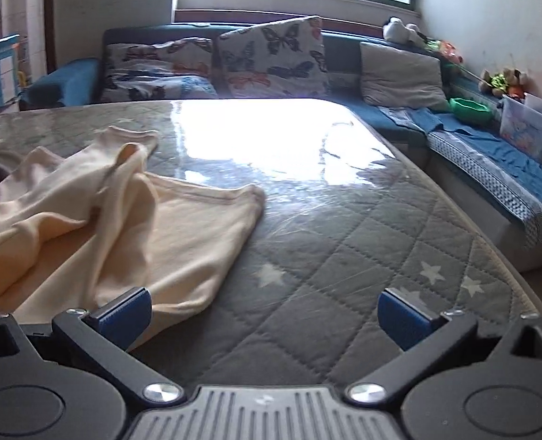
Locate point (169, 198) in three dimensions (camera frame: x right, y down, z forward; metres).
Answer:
(-0.089, -0.018, 0.297)

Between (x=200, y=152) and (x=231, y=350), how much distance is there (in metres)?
0.26

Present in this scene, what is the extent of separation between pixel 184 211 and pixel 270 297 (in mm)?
112

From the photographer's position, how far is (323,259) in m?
0.25

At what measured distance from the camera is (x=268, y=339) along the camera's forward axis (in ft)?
0.63

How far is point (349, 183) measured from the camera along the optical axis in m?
0.35

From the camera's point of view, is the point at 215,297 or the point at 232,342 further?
the point at 215,297

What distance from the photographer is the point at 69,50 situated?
1.56m

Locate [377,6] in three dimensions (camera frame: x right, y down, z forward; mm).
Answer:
(870, -1715, 2351)

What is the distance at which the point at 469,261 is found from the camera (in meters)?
0.25

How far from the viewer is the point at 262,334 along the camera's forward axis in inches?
7.61

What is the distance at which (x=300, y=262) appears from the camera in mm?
246

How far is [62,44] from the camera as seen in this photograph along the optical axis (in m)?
1.53

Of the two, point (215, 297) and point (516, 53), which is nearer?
point (215, 297)

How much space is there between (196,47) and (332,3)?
1.48 m

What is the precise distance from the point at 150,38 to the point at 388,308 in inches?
75.76

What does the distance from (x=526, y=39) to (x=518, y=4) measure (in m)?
0.23

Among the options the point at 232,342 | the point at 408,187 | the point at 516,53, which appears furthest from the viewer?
the point at 516,53

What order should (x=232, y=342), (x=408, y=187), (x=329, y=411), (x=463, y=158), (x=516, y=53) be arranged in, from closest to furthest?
(x=329, y=411)
(x=232, y=342)
(x=408, y=187)
(x=463, y=158)
(x=516, y=53)

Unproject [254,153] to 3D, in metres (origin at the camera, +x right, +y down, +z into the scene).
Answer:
(-0.019, -0.075, 0.390)

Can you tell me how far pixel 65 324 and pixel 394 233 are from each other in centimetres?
25.7

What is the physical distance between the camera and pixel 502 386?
0.05m

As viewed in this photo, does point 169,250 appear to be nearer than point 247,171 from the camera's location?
Yes
